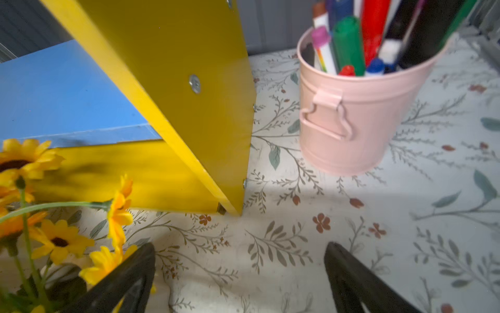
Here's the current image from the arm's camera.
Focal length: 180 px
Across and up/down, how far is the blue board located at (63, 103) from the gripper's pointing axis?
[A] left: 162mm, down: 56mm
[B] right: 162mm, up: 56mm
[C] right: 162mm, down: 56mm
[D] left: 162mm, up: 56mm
D
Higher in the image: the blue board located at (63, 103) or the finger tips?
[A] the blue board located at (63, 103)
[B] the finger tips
A
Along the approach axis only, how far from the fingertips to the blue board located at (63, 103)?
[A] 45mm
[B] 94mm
B
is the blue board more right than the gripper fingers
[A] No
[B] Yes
A
